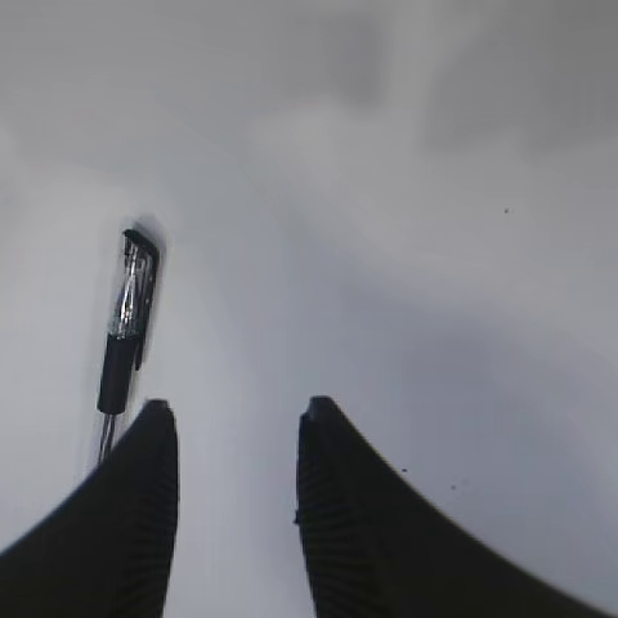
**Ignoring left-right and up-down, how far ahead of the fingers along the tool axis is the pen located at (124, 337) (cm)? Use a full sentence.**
The approach depth from the fingertips to the pen located at (124, 337) is about 9.3 centimetres.

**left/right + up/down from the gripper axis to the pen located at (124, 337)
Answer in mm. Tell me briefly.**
Move the gripper 36 millimetres left and 34 millimetres down.

